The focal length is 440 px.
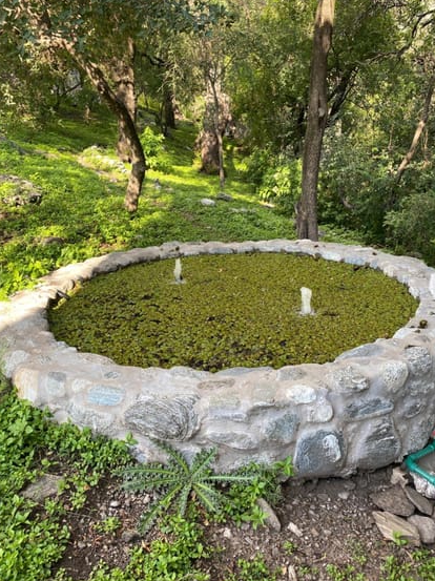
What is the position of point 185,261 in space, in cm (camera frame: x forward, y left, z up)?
(461, 34, 31)

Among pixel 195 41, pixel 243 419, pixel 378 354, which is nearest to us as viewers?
pixel 243 419

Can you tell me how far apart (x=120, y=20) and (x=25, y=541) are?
4363 millimetres

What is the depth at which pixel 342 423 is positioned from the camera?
2149mm

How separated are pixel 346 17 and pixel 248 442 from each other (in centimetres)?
933

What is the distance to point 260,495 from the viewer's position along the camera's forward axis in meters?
2.03

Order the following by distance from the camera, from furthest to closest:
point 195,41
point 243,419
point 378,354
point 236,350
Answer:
point 195,41 > point 236,350 > point 378,354 > point 243,419

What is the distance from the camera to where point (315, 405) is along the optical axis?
209 cm

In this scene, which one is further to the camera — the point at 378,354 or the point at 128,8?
the point at 128,8

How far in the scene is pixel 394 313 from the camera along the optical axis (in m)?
3.32

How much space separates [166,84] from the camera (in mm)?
12027

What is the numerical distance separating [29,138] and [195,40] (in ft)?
16.4

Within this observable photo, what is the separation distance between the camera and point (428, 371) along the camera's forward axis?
7.65ft

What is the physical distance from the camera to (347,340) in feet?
9.62

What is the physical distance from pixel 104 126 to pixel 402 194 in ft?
38.0

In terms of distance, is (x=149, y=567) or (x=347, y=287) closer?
(x=149, y=567)

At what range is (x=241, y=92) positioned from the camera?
11755mm

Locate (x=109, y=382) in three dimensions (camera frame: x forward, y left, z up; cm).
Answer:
(225, 55, -47)

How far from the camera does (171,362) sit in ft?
8.94

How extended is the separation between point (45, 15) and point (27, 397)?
11.0 ft

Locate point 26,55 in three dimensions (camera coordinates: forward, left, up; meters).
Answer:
(3.64, 1.58, 1.95)

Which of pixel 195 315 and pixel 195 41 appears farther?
pixel 195 41

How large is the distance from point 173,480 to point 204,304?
1.71 m
